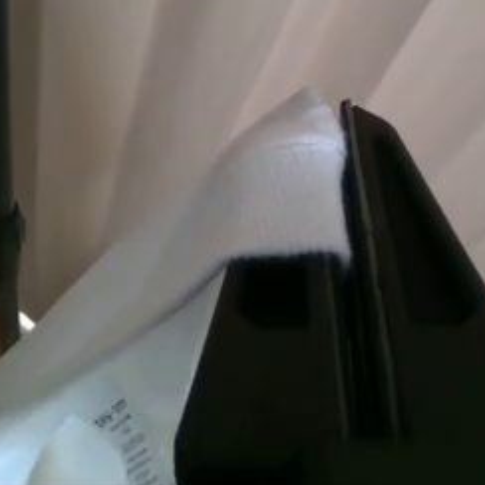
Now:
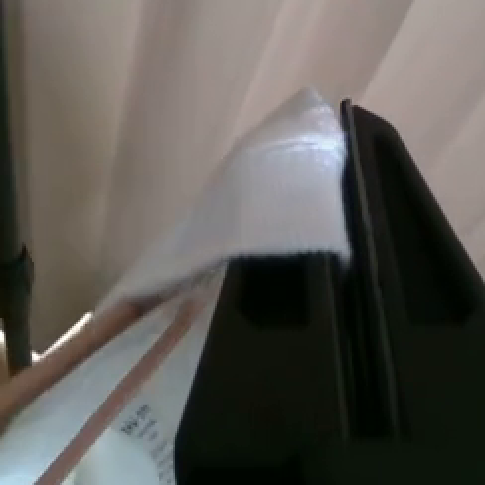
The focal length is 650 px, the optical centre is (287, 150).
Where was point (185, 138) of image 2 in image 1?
[193, 123]
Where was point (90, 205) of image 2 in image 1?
[96, 181]
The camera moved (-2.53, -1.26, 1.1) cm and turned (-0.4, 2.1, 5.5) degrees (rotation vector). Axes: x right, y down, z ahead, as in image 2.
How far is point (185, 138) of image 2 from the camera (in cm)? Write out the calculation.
Same point in image 1: (193, 123)
Lens distortion: small
With the camera's turn undone = (193, 123) rotated by (0.4, -2.1, -5.5) degrees = (166, 129)
Shift in x = 166 - 185 = -19 px
Pixels from centre = 166 - 287 = -121 px
Depth = (focal length * move right - pixels from centre * move ahead) / shift = (650 * (-2.53) - (-121) * 1.1) / (-19) = (-1644.5 - (-133.1)) / (-19) = -1511.4 / (-19) = 79.5 cm
